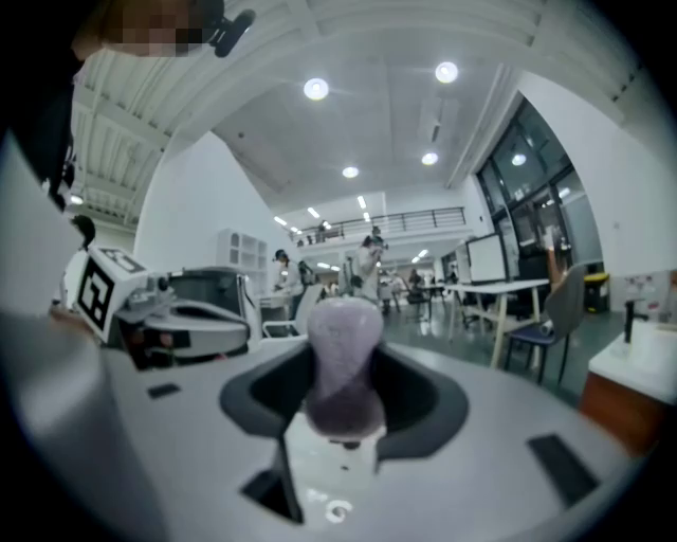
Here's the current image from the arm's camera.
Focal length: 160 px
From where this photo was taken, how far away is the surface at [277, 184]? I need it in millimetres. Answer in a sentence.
The surface at [277, 184] has a depth from the camera of 6291 mm.
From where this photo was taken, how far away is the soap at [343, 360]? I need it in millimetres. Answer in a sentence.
The soap at [343, 360] has a depth from the camera of 87 mm.
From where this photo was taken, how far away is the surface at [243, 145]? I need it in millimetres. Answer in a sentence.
The surface at [243, 145] has a depth from the camera of 4115 mm.
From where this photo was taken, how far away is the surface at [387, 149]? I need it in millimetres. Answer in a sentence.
The surface at [387, 149] has a depth from the camera of 4624 mm.
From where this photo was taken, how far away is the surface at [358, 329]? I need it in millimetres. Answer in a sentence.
The surface at [358, 329] has a depth from the camera of 91 mm.
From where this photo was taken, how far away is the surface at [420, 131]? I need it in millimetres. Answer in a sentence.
The surface at [420, 131] has a depth from the camera of 3606 mm.
